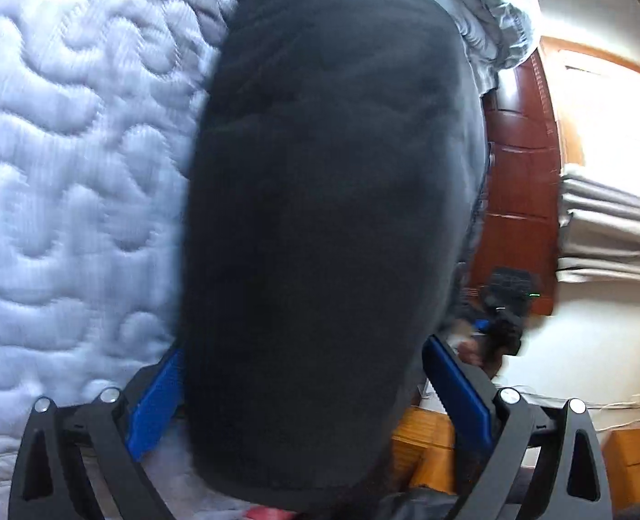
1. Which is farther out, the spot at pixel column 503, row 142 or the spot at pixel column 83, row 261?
The spot at pixel column 503, row 142.
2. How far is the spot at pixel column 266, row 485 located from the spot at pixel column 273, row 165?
13.7cm.
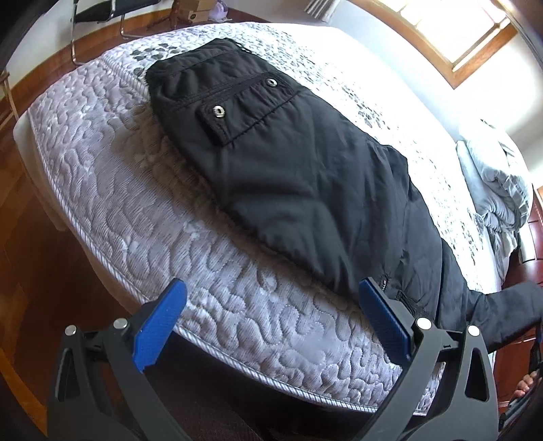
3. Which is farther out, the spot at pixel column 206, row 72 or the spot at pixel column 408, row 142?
The spot at pixel column 408, row 142.
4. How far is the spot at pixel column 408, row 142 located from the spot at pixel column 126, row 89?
72.4cm.
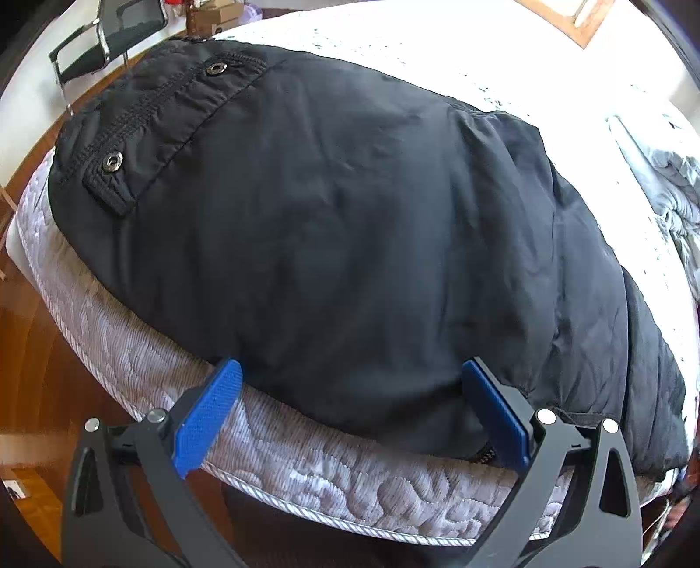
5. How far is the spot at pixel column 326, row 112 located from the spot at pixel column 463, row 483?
24.2cm.
